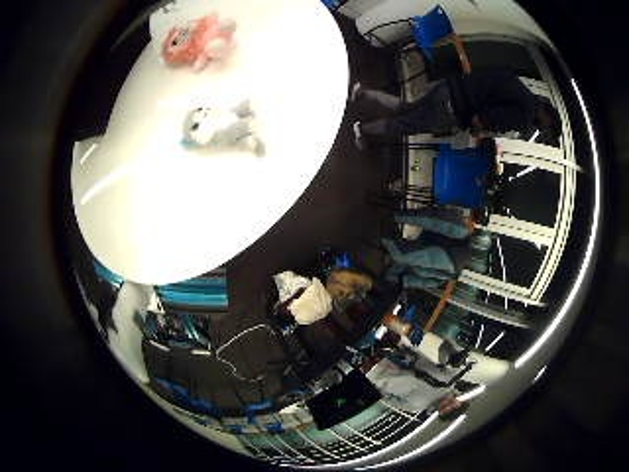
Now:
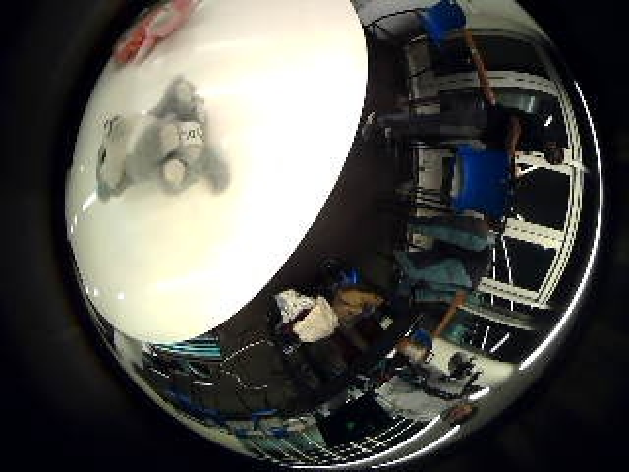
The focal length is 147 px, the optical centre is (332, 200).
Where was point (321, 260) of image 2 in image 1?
[317, 245]
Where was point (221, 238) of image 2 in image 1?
[256, 183]
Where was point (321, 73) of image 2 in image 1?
[316, 94]
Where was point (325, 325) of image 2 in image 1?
[319, 306]
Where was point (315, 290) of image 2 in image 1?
[311, 273]
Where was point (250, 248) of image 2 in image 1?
[272, 191]
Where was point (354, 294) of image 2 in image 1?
[346, 274]
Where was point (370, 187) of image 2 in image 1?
[362, 182]
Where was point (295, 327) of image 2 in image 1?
[292, 306]
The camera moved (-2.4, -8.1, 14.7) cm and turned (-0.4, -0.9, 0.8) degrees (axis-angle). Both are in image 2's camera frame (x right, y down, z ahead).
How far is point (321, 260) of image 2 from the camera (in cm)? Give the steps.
In image 1: (317, 245)
Lens distortion: small
Without the rotation = (317, 245) rotated by (0.4, 0.9, -0.8) degrees = (320, 244)
Parallax in y = 244 - 260 = -16 px
Pixels from centre = 244 - 200 = 44 px
Depth = (focal length * move down - pixels from centre * move ahead) / parallax = (147 * (-8.1) - 44 * 14.7) / (-16) = (-1190.7 - 646.8) / (-16) = -1837.5 / (-16) = 114.8 cm
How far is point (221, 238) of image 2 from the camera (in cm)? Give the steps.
In image 1: (256, 183)
Lens distortion: too large to triangulate
Estimated depth: about 14.4 cm
